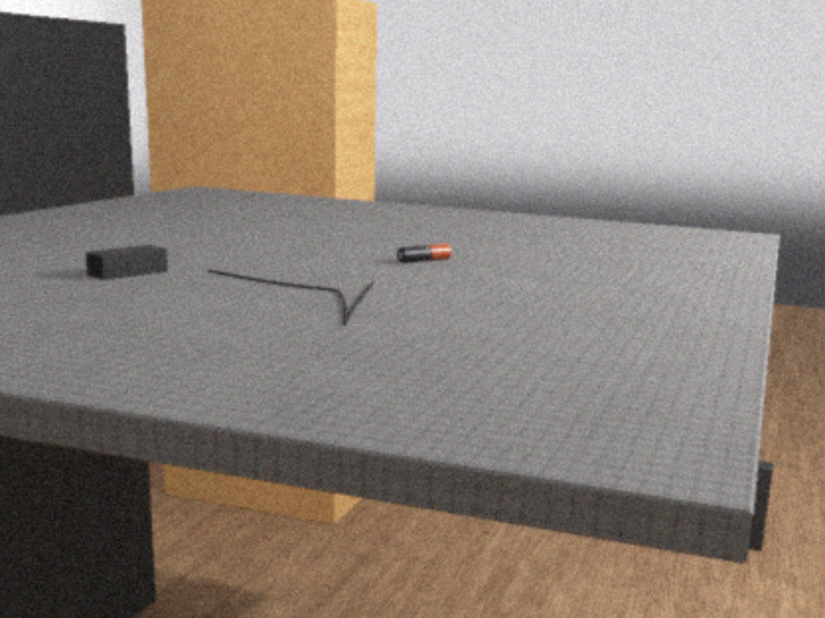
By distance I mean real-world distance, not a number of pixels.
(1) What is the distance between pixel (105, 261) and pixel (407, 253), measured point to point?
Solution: 12.7 inches
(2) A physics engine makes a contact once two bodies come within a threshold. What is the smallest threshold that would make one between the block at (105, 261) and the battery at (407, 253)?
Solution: 10.0 inches
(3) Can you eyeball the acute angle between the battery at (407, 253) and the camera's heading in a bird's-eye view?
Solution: 55°
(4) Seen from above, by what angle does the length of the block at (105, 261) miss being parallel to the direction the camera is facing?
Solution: 42°
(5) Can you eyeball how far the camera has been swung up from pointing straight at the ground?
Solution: 77°
